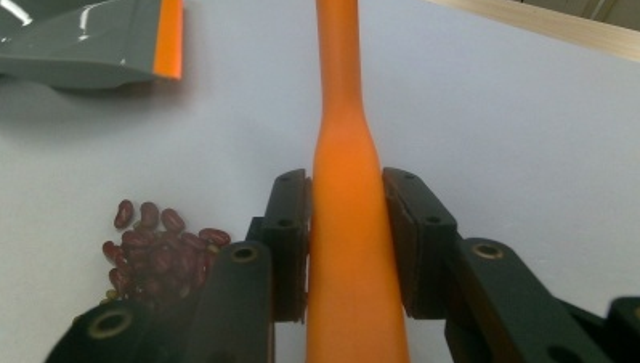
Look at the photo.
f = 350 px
Input: Please identify which of the spot at x=53, y=44 and the spot at x=16, y=175 is nearest the camera.
Output: the spot at x=16, y=175
Input: Say which is more distant from the camera: the spot at x=68, y=69 or the spot at x=7, y=288.
Output: the spot at x=68, y=69
Input: How far is the spot at x=621, y=77 from where the picture was taken? Measure in cm.
Output: 24.7 centimeters
